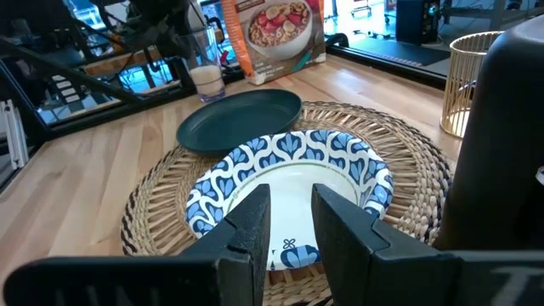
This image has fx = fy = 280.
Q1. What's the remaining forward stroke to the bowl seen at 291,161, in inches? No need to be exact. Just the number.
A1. 8

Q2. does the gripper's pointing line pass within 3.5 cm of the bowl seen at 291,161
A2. No

